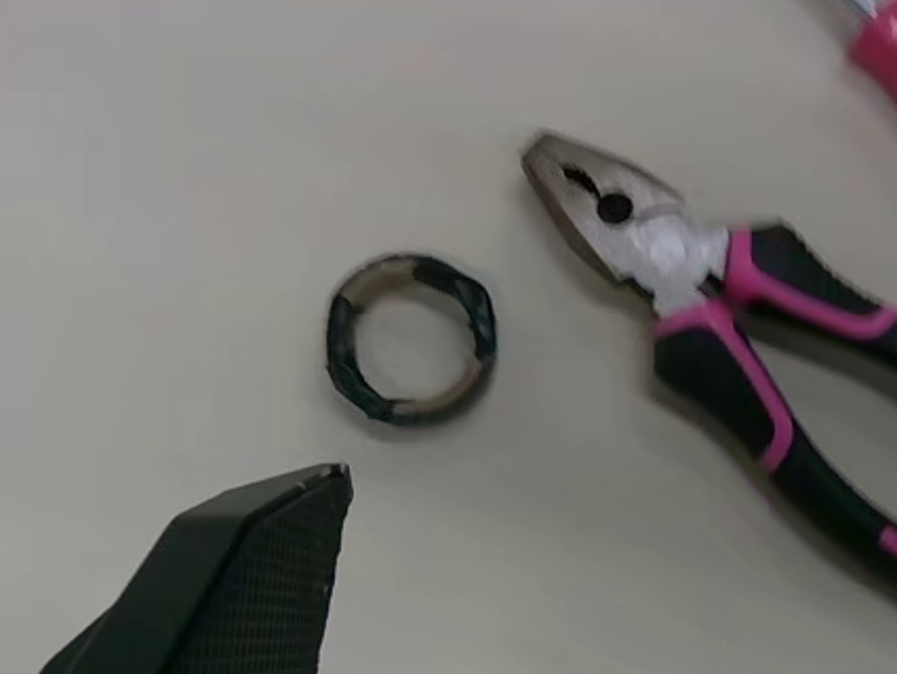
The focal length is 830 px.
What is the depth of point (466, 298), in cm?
20.7
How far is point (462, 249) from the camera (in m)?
0.212
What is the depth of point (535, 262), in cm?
20.9
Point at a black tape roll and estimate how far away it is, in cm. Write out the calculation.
Pixel: (386, 276)
Edge pixels: (411, 255), (411, 424)
Span in the image = 424 - 255 = 169 px
Real span ≈ 4.4 cm
Depth = focal length * real span / span in the image = 830 * 4.4 / 169 = 21.6 cm
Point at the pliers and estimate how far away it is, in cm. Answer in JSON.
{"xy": [704, 276], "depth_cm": 20.3}
